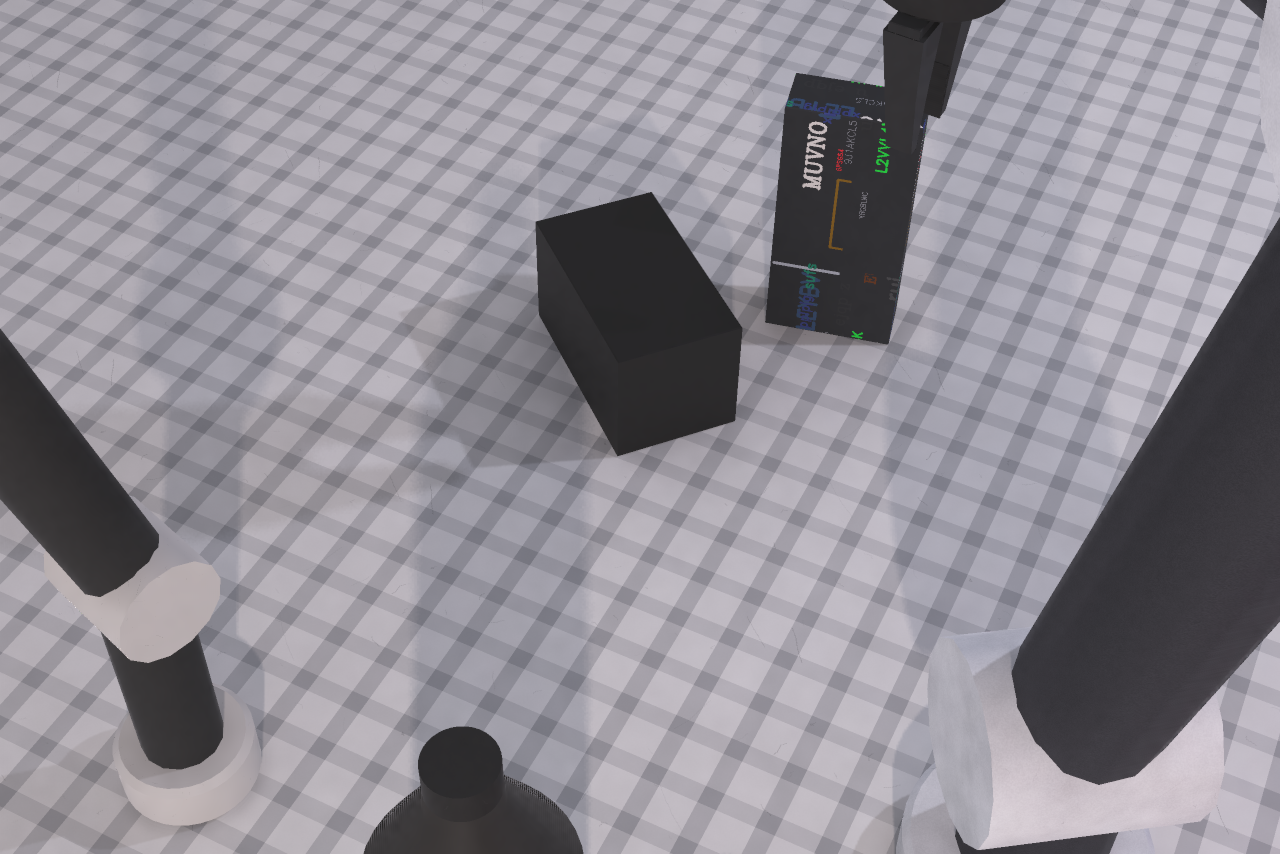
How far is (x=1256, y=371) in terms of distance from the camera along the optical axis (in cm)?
52.7

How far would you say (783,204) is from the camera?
3.773 ft

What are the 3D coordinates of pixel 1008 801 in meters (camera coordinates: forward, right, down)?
(0.781, 0.166, 0.169)

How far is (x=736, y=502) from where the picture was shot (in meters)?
1.114

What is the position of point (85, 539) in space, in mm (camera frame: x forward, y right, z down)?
(776, -249, 50)

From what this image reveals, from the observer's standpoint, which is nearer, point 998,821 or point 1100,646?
point 1100,646

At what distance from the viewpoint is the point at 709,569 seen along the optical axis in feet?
3.529

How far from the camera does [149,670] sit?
0.865m

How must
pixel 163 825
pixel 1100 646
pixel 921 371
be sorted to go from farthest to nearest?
pixel 921 371 > pixel 163 825 > pixel 1100 646

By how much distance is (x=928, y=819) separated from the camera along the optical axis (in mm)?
917

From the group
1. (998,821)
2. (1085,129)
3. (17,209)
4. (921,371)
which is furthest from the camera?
(1085,129)

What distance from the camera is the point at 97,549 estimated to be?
785mm

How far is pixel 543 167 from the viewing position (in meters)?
1.349

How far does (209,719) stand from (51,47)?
0.756 meters

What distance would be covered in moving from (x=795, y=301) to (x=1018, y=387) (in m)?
0.164

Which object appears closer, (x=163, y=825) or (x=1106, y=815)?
(x=1106, y=815)

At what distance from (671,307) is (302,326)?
0.281 metres

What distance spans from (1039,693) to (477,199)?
70.1 centimetres

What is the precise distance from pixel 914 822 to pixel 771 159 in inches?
24.10

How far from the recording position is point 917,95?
3.047 ft

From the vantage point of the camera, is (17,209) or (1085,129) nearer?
(17,209)

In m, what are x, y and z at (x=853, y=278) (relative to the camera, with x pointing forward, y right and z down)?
(1.181, 0.146, -0.101)

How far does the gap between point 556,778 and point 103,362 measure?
460mm
